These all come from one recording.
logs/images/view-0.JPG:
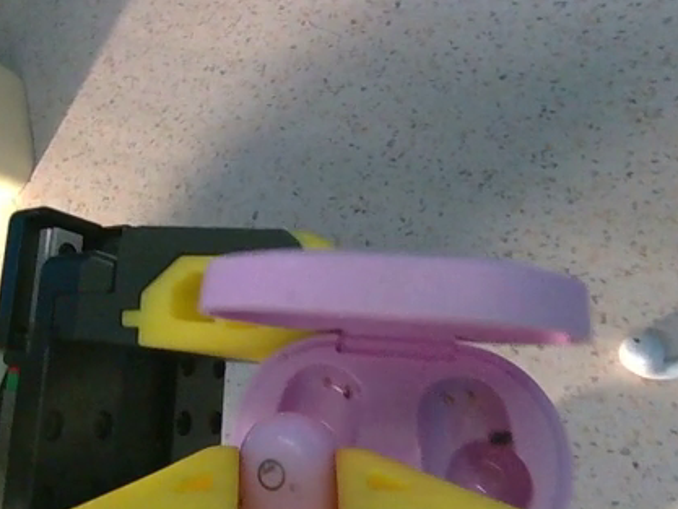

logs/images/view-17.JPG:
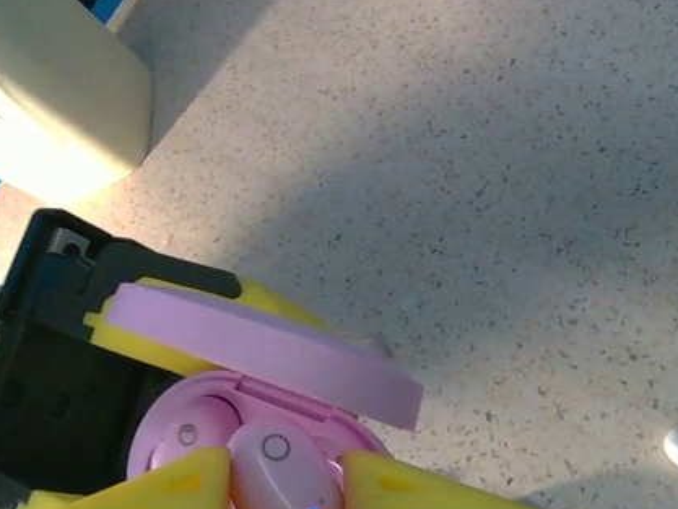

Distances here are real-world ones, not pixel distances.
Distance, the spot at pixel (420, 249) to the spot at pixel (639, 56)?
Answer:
14.9 cm
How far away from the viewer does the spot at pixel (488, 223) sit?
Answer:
34.2 cm
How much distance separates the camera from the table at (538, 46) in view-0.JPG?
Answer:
31.6 cm
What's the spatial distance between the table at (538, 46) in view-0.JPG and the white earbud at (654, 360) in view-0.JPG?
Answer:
15.6 cm
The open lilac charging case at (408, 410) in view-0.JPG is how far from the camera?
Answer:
11.2 cm
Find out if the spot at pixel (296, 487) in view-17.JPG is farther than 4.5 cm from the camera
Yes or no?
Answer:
Yes
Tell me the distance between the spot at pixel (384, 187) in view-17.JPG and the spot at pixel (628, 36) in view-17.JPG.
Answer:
15.0 cm
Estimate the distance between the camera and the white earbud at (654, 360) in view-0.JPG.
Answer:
25.1 cm
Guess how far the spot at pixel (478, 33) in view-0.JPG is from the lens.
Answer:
33.1 cm
